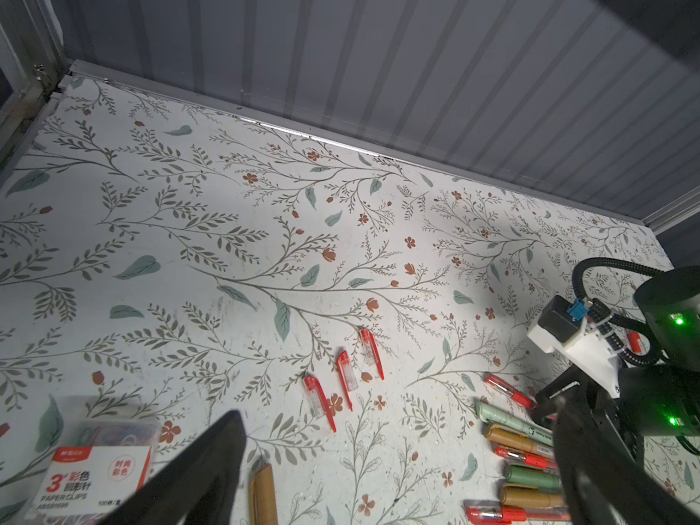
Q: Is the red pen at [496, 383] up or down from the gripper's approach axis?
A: down
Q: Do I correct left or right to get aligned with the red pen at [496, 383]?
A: right
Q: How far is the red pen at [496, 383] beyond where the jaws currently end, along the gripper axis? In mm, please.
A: 201
